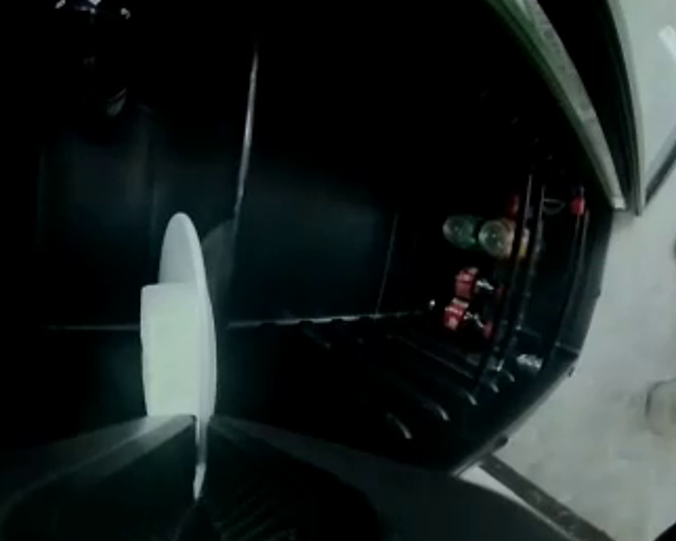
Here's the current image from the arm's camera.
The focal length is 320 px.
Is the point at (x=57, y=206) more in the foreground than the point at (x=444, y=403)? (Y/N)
Y.
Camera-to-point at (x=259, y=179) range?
It's 0.398 m away.
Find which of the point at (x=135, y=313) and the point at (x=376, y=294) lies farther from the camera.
The point at (x=376, y=294), it's more distant.
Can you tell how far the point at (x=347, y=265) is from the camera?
The camera is 0.528 m from the point at (x=347, y=265).
